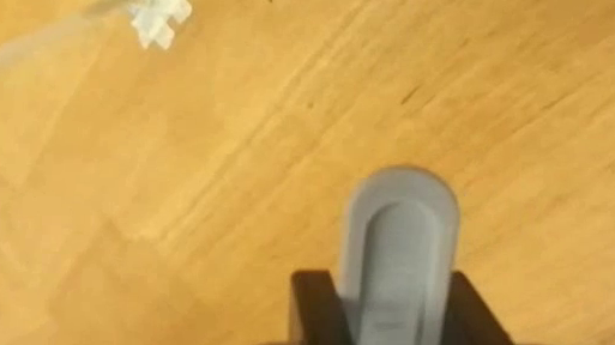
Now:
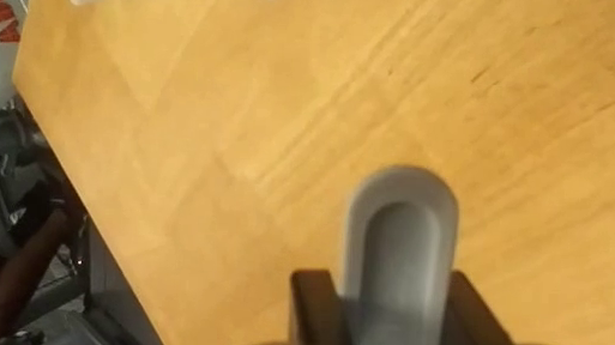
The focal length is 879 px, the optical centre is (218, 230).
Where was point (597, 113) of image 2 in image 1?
[541, 113]
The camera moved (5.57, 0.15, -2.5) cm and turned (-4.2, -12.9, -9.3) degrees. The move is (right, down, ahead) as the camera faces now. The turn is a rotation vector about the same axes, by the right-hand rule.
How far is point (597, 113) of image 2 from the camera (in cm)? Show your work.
In image 1: (541, 113)
Lens distortion: small
With the camera's turn undone = (541, 113) rotated by (4.2, 12.9, 9.3) degrees = (818, 107)
Disparity in x = 818 - 597 = 221 px
Pixels from centre = 818 - 218 = 600 px
Depth = (focal length * move right - pixels from centre * move ahead) / disparity = (879 * 5.57 - 600 * (-2.5)) / 221 = (4896.03 - (-1500)) / 221 = 6396.03 / 221 = 28.9 cm
